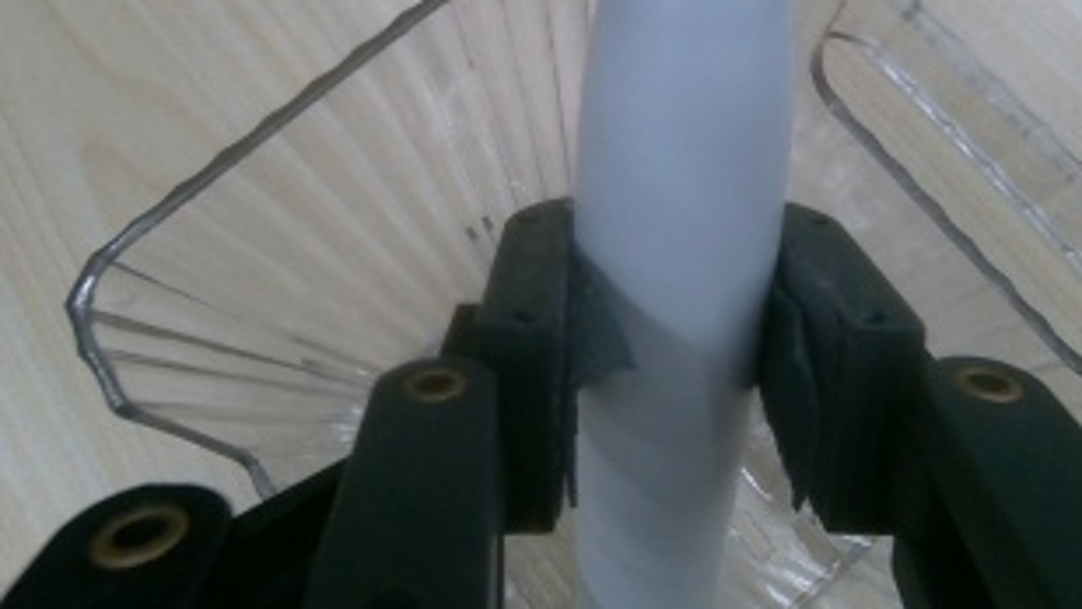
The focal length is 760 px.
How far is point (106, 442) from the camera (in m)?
0.181
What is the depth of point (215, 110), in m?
0.203
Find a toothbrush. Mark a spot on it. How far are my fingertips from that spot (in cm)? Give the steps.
Where the fingertips would meet: at (654, 253), depth ≈ 11.2 cm
Toothbrush: at (684, 113), depth ≈ 7.7 cm
Forward = object depth − fingertip depth = 7.7 − 11.2 = -3.5 cm
Right of the fingertips ≈ 0.0 cm
Down from the fingertips ≈ -1.6 cm
Distance = √(forward² + right² + down²) = √((-3.5)² + 0.0² + (-1.6)²) = 3.8 cm
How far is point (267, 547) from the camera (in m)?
0.063
